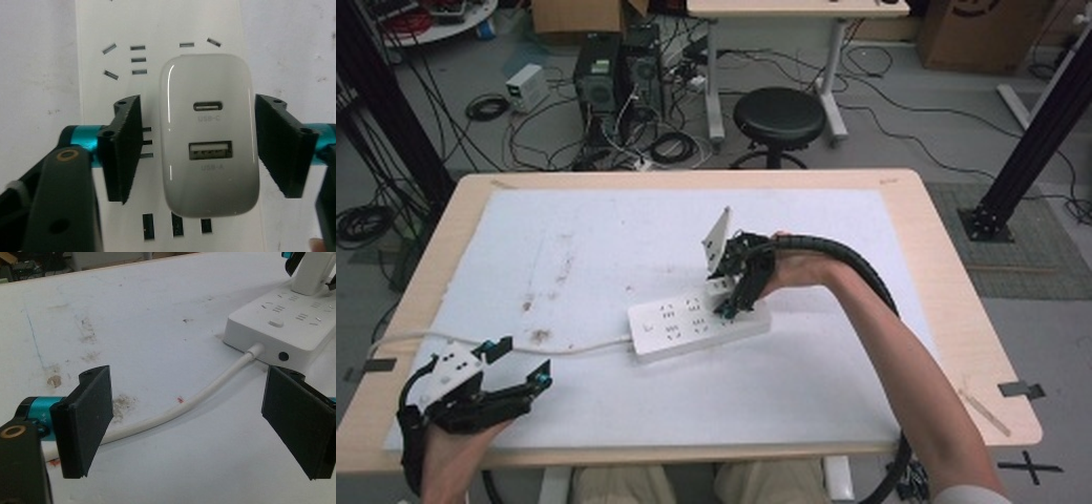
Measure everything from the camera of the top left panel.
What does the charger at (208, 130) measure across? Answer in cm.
A gripper closing on the charger at (208, 130) needs an opening of about 3.2 centimetres.
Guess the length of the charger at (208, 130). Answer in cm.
The span of the charger at (208, 130) along its longest direction is 5.4 centimetres.
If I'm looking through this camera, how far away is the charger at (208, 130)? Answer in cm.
From the viewpoint of this photo, the charger at (208, 130) is 7.6 centimetres away.
